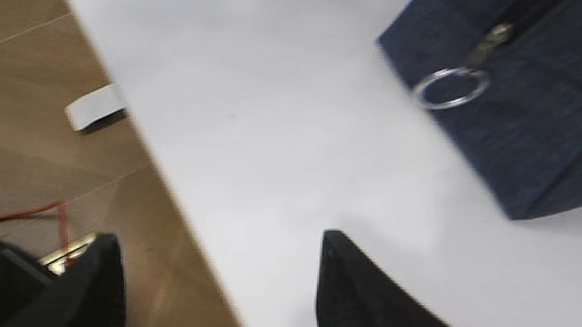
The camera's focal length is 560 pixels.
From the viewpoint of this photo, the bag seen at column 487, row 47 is 23 centimeters away.
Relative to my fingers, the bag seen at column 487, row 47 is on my right.
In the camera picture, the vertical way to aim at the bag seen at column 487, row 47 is up.
